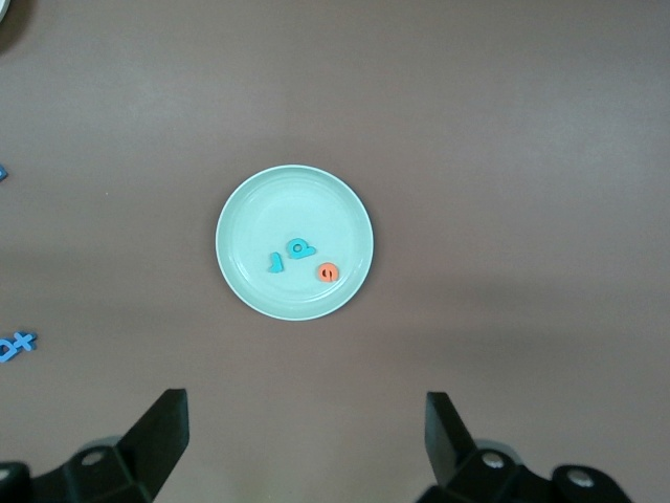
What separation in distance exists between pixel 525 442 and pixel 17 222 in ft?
2.519

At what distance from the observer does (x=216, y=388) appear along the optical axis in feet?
1.880

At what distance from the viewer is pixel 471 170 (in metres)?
0.518

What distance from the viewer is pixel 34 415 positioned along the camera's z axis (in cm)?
58.1

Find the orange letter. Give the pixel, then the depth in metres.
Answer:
(328, 272), 0.534 metres

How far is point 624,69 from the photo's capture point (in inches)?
19.54

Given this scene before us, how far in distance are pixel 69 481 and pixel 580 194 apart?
1.925ft

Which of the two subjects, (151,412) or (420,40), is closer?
(151,412)

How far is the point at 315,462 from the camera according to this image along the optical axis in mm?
594

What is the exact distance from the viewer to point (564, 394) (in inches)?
22.55

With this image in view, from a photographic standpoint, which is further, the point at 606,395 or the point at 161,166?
the point at 606,395

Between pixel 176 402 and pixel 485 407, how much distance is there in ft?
1.773

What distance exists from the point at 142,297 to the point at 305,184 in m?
0.270

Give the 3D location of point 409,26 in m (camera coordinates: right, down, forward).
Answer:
(0.087, -0.274, 0.487)

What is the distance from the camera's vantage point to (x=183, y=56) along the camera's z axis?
0.493m

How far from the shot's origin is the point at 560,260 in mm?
539

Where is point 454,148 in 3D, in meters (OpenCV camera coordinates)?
(0.149, -0.133, 0.513)

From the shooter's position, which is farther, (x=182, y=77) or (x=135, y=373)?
(x=135, y=373)
